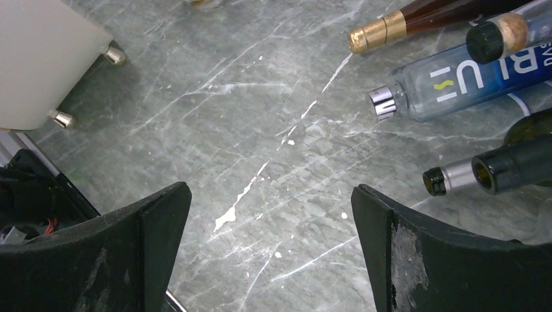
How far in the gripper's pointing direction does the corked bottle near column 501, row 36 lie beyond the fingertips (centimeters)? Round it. Approx. 10 cm
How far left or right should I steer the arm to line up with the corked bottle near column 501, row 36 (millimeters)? Right by 155 mm
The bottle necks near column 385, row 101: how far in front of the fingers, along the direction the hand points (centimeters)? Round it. Approx. 15 cm
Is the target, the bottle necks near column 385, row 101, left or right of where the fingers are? Right
